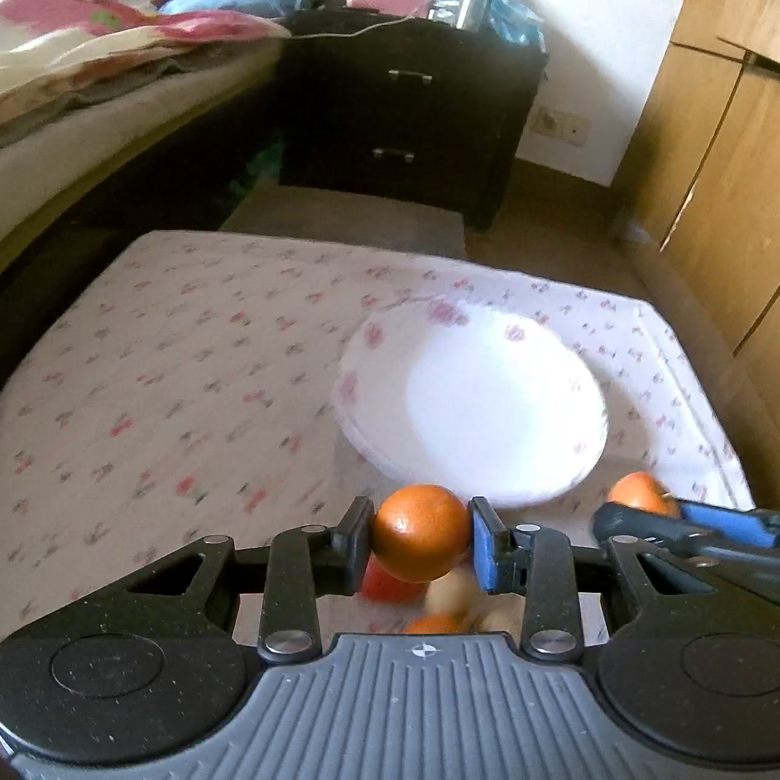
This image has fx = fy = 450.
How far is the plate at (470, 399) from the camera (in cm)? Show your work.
Actual size ≈ 17.5 cm
Opposite edges: (340, 366), (606, 437)
Apparent size = √((606 − 340)² + (437 − 366)²) = 275 px
Distance from the camera = focal length × actual size ÷ apparent size = 450 × 17.5 ÷ 275 = 28.6 cm
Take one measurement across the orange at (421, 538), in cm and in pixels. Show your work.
Actual size ≈ 3.1 cm
Opposite edges: (421, 485), (421, 582)
Apparent size = 582 − 485 = 97 px
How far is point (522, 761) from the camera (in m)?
0.04
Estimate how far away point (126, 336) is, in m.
0.28
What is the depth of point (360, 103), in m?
0.82
